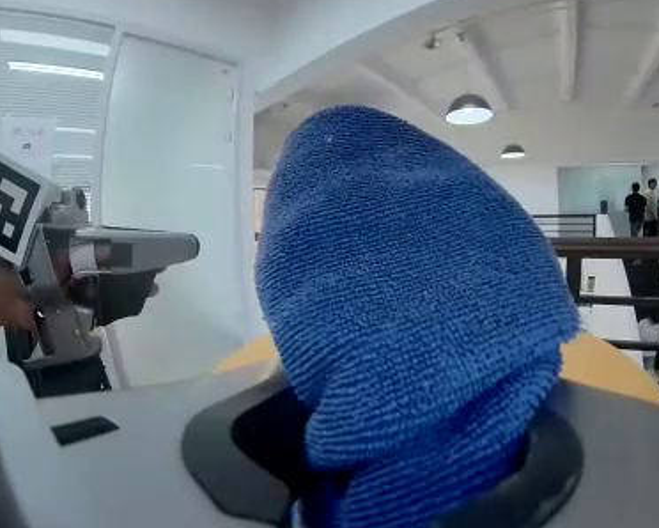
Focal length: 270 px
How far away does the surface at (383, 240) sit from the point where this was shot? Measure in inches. about 3in
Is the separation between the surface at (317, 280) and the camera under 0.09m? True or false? true
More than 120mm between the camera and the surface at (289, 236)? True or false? false
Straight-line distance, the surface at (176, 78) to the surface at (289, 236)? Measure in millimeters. about 2172mm
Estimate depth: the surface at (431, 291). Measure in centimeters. about 6cm
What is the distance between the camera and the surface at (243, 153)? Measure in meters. about 1.91m
